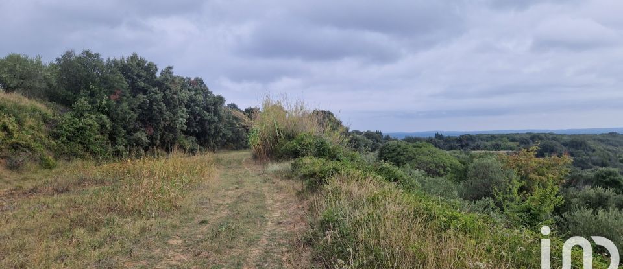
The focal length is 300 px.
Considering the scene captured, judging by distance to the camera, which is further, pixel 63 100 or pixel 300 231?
pixel 63 100

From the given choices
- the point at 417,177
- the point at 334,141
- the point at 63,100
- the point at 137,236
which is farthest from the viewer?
the point at 63,100

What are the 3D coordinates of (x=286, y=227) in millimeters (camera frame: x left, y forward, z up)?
(403, 4898, -1496)

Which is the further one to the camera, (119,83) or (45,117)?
(119,83)

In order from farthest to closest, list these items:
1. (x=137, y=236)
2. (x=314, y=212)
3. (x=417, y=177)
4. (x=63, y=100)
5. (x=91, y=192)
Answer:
1. (x=63, y=100)
2. (x=417, y=177)
3. (x=91, y=192)
4. (x=314, y=212)
5. (x=137, y=236)

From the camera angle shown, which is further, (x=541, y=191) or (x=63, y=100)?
(x=63, y=100)

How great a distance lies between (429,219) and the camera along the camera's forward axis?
12.6 feet

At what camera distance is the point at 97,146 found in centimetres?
1365

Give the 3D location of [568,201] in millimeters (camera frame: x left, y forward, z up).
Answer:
(-8723, 10328, -2294)

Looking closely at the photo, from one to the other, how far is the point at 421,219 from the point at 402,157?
19.0 m

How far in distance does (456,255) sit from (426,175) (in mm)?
12651

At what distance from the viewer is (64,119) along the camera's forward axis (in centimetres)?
1330

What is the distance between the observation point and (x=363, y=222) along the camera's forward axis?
12.2 ft

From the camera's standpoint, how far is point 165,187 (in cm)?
604

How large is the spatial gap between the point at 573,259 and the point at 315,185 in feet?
15.7

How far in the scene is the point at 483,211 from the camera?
670 cm

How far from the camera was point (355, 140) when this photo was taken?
1455 cm

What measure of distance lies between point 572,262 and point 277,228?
3594 mm

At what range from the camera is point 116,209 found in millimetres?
5082

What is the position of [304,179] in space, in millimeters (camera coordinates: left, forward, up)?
(180, 8031, -1201)

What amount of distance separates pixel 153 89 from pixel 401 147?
1784cm

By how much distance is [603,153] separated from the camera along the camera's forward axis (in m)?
31.0

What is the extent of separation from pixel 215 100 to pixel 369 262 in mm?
26217
